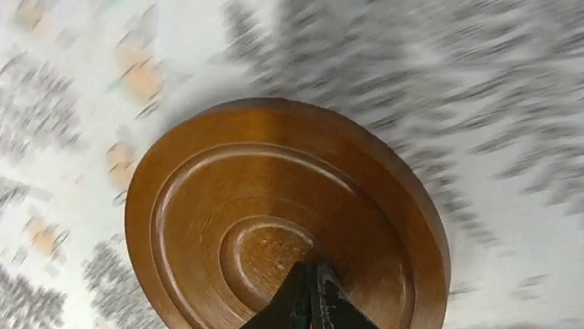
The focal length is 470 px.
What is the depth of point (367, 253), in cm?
13.5
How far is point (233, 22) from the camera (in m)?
0.128
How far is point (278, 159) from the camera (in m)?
0.129
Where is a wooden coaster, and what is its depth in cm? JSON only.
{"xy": [260, 185], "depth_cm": 13.4}
